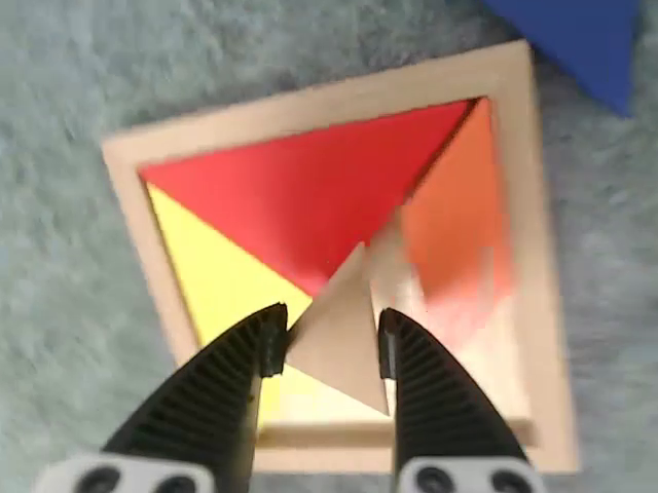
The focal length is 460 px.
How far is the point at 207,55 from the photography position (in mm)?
135

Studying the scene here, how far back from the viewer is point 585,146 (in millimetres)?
117

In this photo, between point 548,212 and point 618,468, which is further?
point 618,468

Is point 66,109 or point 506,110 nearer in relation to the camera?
point 506,110

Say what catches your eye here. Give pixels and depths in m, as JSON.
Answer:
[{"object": "wooden tray", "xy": [308, 114], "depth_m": 0.123}]

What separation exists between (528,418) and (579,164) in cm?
7.7

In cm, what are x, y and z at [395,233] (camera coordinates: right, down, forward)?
(1.6, -0.4, 13.3)

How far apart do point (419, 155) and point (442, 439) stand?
0.07 metres

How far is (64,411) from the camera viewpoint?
211mm

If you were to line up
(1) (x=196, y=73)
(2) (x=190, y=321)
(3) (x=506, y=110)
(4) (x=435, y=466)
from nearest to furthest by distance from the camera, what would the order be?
(4) (x=435, y=466), (3) (x=506, y=110), (1) (x=196, y=73), (2) (x=190, y=321)

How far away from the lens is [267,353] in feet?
0.36

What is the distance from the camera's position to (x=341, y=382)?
119 millimetres

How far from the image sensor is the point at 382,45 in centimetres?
12.2

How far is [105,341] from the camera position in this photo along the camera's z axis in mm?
187

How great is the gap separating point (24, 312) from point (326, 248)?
144 millimetres

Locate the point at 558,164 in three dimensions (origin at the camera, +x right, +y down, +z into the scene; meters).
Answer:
(0.057, -0.021, 0.120)

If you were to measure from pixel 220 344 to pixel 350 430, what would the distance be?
0.08 meters

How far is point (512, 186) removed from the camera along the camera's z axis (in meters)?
0.12
